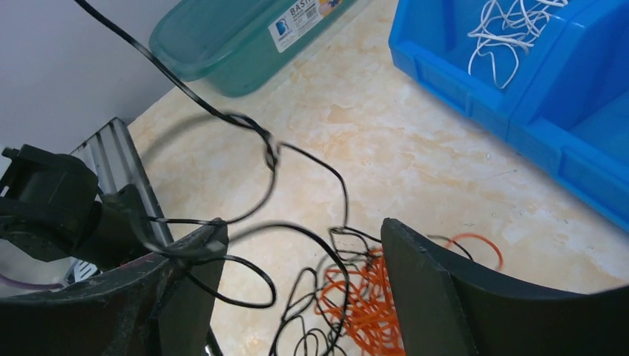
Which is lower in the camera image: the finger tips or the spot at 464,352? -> The spot at 464,352 is lower in the camera image.
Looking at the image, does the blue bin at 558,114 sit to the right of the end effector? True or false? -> True
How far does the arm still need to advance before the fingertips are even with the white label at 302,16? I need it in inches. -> That'd be 14.3 inches.
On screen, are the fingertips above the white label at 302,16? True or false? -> False.
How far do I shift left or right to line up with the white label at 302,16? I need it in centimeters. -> That's 1.2 centimeters left.
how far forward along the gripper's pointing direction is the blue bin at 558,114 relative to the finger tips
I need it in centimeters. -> 10.6 centimeters ahead.
